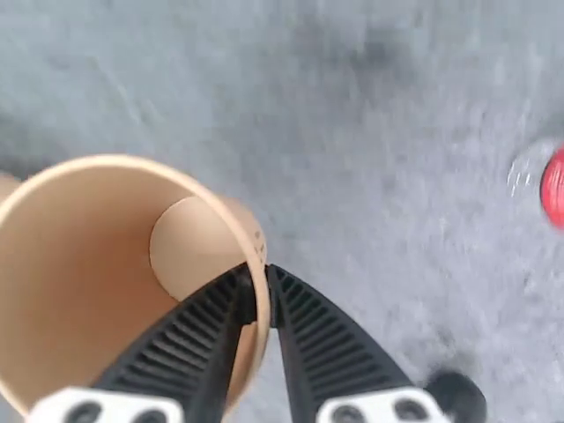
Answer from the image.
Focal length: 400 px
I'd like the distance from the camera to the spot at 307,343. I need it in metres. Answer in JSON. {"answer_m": 0.095}
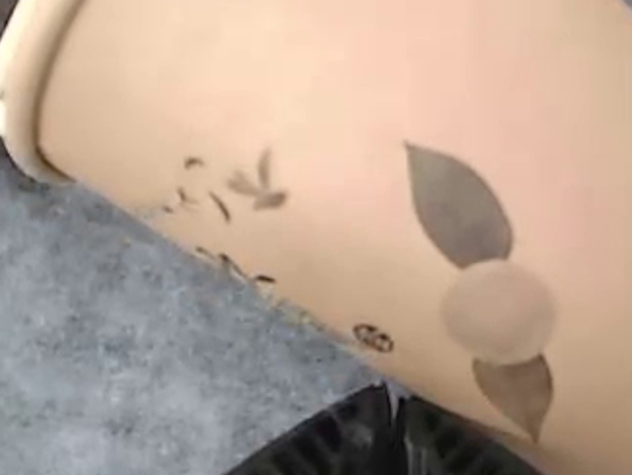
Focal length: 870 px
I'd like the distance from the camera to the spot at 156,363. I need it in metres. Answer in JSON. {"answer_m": 0.150}
